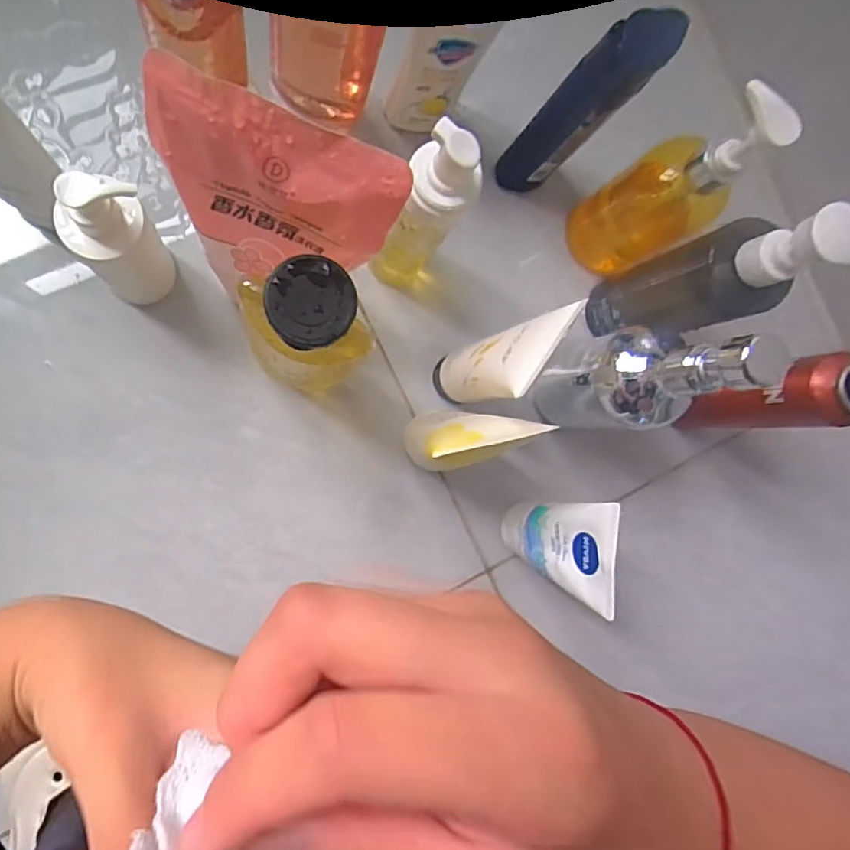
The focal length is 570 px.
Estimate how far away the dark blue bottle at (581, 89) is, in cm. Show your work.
Edge pixels: (499, 186), (678, 8)
Real span ≈ 18.4 cm
Span in the image = sqrt((678 - 499)^2 + (186 - 8)^2) = 252 px
Depth = focal length * real span / span in the image = 570 * 18.4 / 252 = 41.6 cm
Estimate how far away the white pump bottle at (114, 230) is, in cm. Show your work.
Edge pixels: (73, 170), (145, 306)
Real span ≈ 10.4 cm
Span in the image = sqrt((145 - 73)^2 + (306 - 170)^2) = 154 px
Depth = focal length * real span / span in the image = 570 * 10.4 / 154 = 38.5 cm
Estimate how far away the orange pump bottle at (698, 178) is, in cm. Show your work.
Edge pixels: (575, 262), (790, 105)
Real span ≈ 19.5 cm
Span in the image = sqrt((790 - 575)^2 + (262 - 105)^2) = 266 px
Depth = focal length * real span / span in the image = 570 * 19.5 / 266 = 41.8 cm
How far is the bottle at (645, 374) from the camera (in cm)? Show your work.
Edge pixels: (538, 379), (778, 385)
Real span ≈ 16.3 cm
Span in the image = sqrt((778 - 538)^2 + (385 - 379)^2) = 240 px
Depth = focal length * real span / span in the image = 570 * 16.3 / 240 = 38.7 cm
